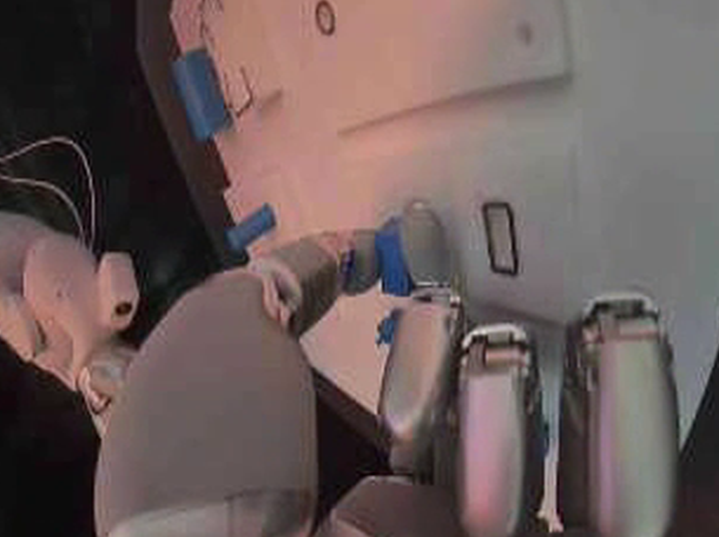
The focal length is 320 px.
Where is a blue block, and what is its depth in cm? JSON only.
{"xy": [196, 78], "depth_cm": 20.7}
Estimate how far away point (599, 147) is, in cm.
7.4
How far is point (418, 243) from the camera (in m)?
0.12
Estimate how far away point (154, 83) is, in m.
0.41
